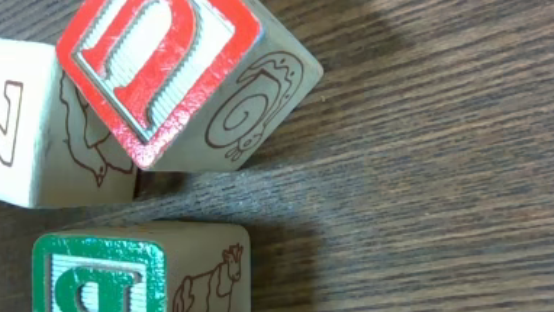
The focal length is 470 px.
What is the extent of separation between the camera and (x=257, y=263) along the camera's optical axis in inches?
3.85

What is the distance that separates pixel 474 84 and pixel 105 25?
6.3 centimetres

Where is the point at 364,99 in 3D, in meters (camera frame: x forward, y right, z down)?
(0.091, 0.017, -0.011)

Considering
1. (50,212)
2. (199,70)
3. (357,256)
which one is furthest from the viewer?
(50,212)

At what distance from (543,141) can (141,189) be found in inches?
3.26

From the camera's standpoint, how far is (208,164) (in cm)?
8.8

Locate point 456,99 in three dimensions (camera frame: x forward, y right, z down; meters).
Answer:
(0.085, 0.032, -0.010)

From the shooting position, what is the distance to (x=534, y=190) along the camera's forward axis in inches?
3.12

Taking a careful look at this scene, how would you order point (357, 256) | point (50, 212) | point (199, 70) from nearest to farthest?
point (199, 70), point (357, 256), point (50, 212)

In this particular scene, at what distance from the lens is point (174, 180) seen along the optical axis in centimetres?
10.6

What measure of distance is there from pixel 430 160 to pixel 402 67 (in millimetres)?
18

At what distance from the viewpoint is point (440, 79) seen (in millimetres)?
86

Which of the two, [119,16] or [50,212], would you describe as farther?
[50,212]

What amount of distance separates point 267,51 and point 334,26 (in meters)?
0.028

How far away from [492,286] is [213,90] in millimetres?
58

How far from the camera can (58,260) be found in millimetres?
80

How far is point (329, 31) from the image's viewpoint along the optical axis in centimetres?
9.4

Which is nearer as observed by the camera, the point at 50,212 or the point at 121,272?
the point at 121,272

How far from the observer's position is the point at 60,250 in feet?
0.262

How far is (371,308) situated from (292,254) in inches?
0.73

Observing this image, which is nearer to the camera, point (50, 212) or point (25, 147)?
point (25, 147)

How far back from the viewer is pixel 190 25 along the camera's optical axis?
7.0 cm

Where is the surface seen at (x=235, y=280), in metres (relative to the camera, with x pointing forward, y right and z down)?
(0.091, -0.008, 0.025)
